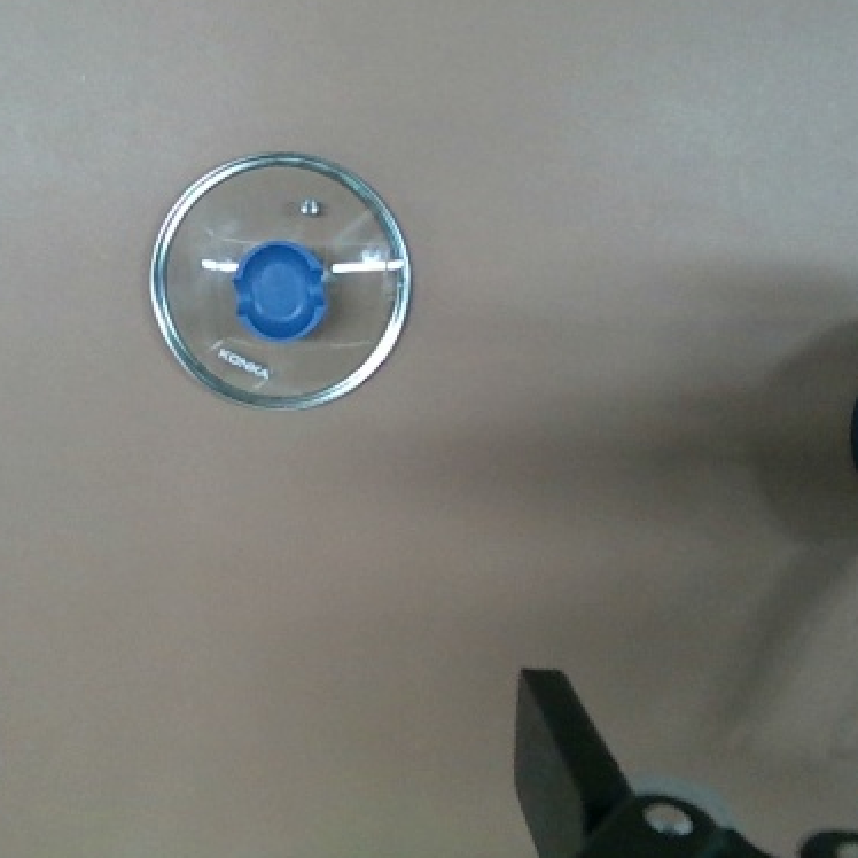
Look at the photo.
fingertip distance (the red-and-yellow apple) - No red-and-yellow apple in this image.
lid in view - Yes.
